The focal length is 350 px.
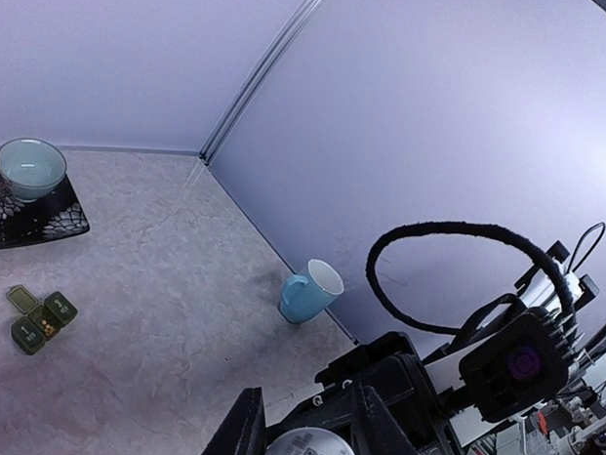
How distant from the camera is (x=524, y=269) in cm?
59.1

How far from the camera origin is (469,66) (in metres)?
0.599

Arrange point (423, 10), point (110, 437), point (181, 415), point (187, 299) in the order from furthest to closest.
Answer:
point (423, 10), point (187, 299), point (181, 415), point (110, 437)

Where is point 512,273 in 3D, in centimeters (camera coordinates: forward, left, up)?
(60.3, -42.3, -9.3)

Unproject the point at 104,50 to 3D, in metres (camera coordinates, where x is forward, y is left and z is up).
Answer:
(0.509, 0.368, 0.330)

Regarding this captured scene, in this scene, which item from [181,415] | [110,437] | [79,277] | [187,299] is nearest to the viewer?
[110,437]

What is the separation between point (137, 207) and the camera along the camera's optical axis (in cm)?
59.6

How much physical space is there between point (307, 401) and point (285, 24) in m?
0.868

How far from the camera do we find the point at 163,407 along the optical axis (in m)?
0.361

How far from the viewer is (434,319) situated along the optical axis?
69.7 centimetres

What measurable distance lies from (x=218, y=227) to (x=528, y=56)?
74.5 cm

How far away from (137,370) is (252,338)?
212 millimetres

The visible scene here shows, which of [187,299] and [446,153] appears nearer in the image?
[187,299]

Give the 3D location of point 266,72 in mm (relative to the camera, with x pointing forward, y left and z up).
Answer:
(843, 95, 407)

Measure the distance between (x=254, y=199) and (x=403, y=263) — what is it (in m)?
0.422

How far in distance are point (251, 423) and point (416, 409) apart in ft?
0.322

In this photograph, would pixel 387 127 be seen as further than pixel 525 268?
Yes

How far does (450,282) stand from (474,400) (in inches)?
23.59

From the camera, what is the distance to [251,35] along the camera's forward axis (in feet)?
2.418

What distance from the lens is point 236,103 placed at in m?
0.883

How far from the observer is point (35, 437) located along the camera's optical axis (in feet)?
0.751

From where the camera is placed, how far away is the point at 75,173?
1.780 ft

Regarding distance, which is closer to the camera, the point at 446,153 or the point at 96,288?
the point at 96,288
